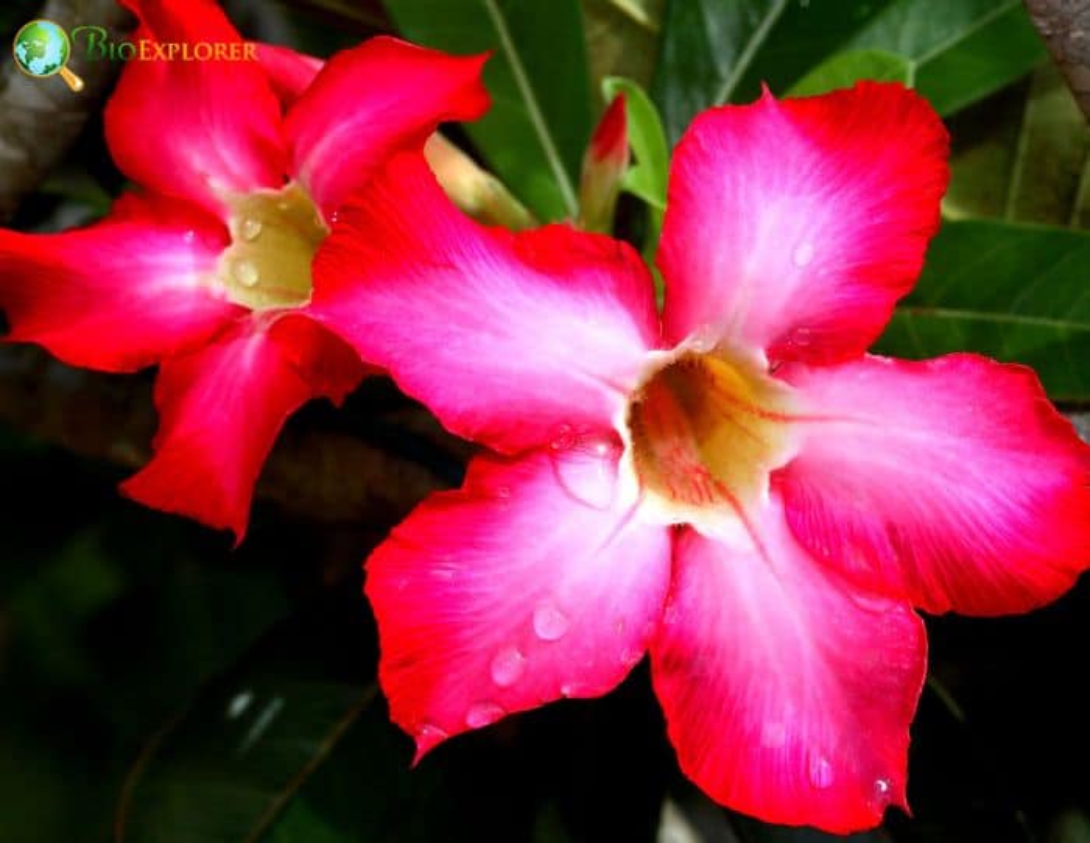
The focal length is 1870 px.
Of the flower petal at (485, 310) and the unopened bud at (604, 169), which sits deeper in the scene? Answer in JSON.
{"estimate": "unopened bud"}
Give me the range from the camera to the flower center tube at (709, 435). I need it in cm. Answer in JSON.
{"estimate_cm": 16}
